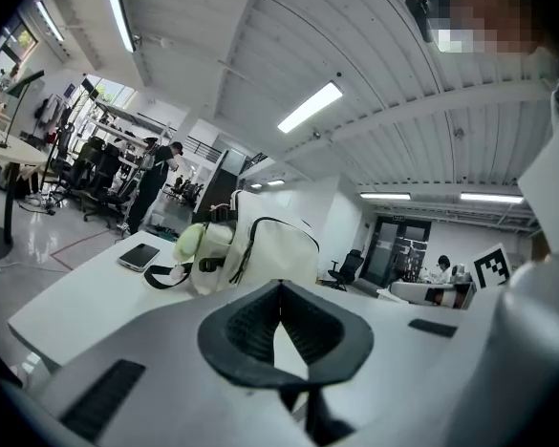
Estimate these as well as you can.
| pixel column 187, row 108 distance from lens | 2.3 metres |
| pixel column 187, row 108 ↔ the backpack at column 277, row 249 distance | 3.8 metres |
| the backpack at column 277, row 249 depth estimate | 0.3 metres |
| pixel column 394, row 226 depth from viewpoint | 4.1 metres |
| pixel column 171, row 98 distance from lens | 2.1 metres |
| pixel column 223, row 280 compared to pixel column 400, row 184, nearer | pixel column 223, row 280 |
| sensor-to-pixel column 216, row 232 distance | 0.3 metres |
